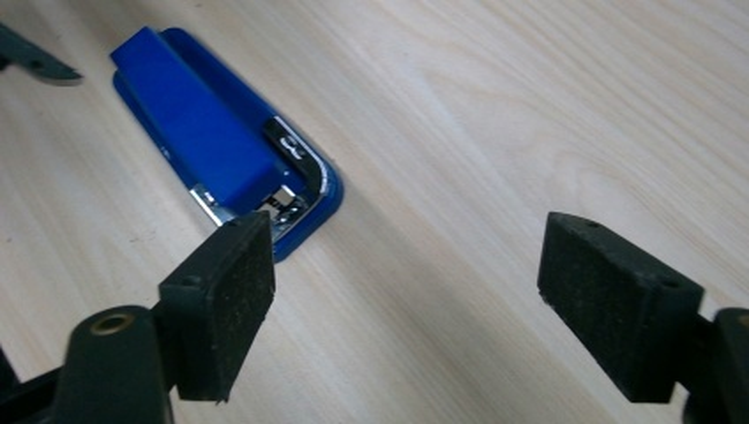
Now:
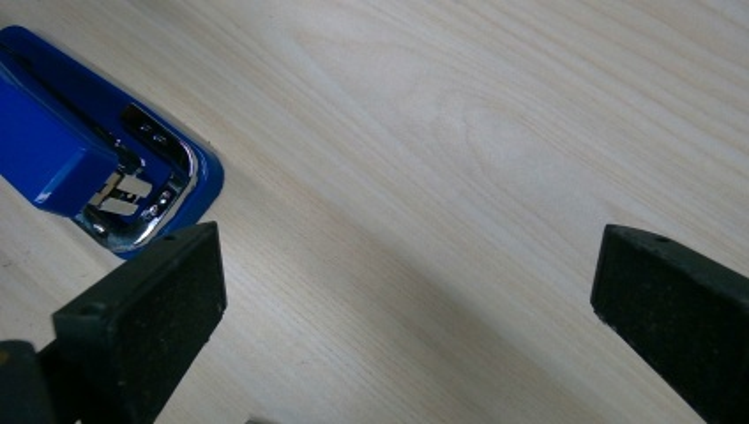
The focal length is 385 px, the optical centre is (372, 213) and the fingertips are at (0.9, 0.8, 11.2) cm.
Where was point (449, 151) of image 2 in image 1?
[560, 208]
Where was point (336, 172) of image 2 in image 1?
[450, 209]
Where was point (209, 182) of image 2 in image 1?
[331, 199]
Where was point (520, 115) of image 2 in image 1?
[632, 187]
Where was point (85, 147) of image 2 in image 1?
[271, 160]
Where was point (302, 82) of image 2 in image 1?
[429, 120]
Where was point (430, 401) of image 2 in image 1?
out of view
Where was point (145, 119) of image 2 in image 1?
[286, 134]
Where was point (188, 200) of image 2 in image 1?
[311, 212]
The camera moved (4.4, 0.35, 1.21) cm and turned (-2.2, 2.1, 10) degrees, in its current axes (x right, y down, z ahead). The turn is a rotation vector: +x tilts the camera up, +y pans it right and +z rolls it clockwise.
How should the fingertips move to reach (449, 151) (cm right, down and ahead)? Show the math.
In image 1: (560, 208)
Lens distortion: small
Without the rotation = (560, 208) rotated by (2.2, -2.1, -10) degrees = (538, 163)
Disparity in x = 538 - 449 = 89 px
Pixels from centre = 538 - 372 = 166 px
Depth = (focal length × move right - pixels from centre × move ahead) / disparity = (385 × 4.4 - 166 × 1.21) / 89 = (1694 - 200.86) / 89 = 1493.14 / 89 = 16.8 cm
Right of the camera = (x - centre x) × depth / focal length = (449 - 372) × 16.8 / 385 = 3.4 cm
Down from the camera = (y - centre y) × depth / focal length = (151 - 213) × 16.8 / 385 = -2.7 cm
From the fingertips = (right, down, depth) - fingertips = (3.4, -2.7, 16.8) - (0.9, 0.8, 11.2) = (2.5, -3.5, 5.6) cm
Would closing now pinch that exact spot? no
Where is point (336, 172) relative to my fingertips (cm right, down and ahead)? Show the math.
In image 1: (450, 209)
Lens distortion: small
Without the rotation = (450, 209) rotated by (2.2, -2.1, -10) degrees = (432, 182)
Disparity in x = 432 - 336 = 96 px
Pixels from centre = 432 - 372 = 60 px
Depth = (focal length × move right - pixels from centre × move ahead) / disparity = (385 × 4.4 - 60 × 1.21) / 96 = (1694 - 72.6) / 96 = 1621.4 / 96 = 16.9 cm
Right of the camera = (x - centre x) × depth / focal length = (336 - 372) × 16.9 / 385 = -1.6 cm
Down from the camera = (y - centre y) × depth / focal length = (172 - 213) × 16.9 / 385 = -1.8 cm
From the fingertips = (right, down, depth) - fingertips = (-1.6, -1.8, 16.9) - (0.9, 0.8, 11.2) = (-2.5, -2.6, 5.7) cm
Would closing now pinch that exact spot? no
